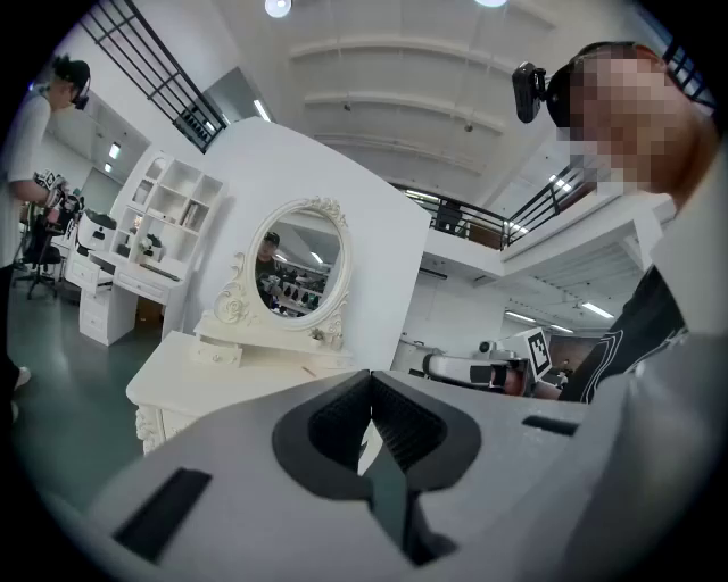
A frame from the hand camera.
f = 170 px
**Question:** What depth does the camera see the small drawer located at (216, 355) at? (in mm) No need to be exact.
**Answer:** 438 millimetres

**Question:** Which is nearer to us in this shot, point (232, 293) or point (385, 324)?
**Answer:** point (232, 293)

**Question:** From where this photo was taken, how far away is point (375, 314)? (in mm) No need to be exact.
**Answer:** 1177 millimetres

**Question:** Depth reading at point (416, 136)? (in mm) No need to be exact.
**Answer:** 3608 millimetres

